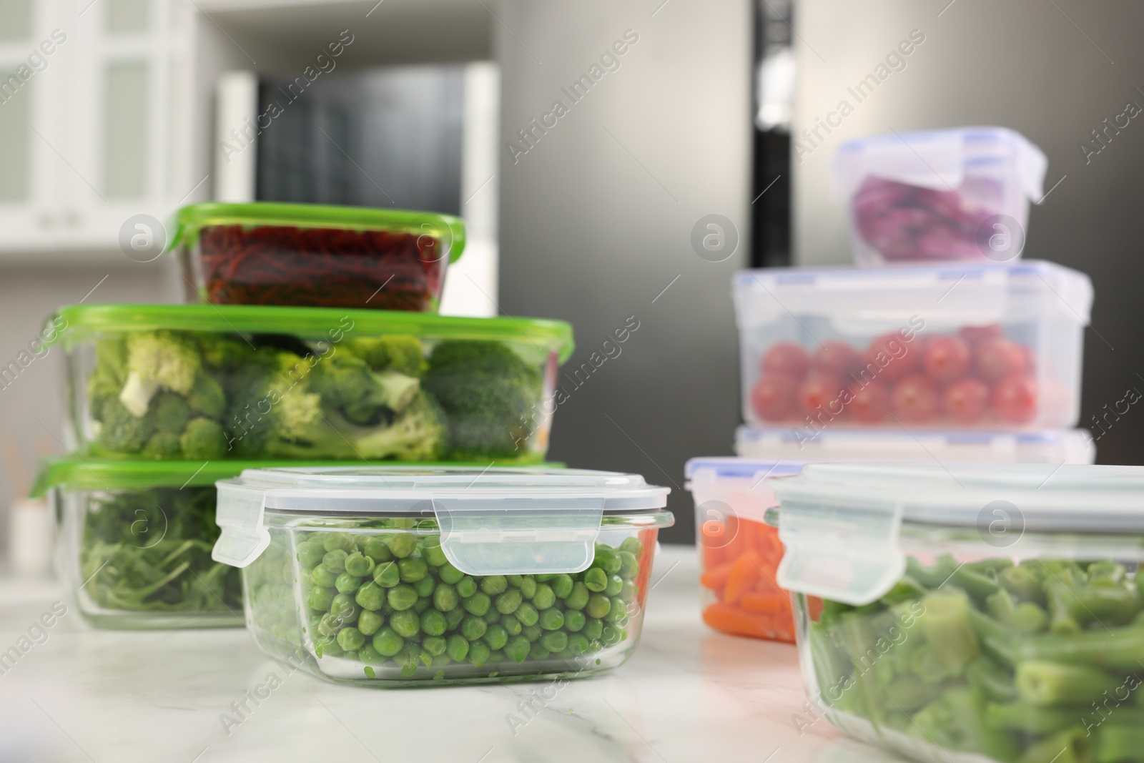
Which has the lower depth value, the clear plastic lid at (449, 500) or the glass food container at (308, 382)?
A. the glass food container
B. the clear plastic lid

B.

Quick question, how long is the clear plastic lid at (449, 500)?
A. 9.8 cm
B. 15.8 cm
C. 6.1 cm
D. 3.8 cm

B.

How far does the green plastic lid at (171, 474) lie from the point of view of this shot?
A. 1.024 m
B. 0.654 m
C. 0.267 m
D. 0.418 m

B.

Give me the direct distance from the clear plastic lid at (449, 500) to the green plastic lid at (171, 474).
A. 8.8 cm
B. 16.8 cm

B.

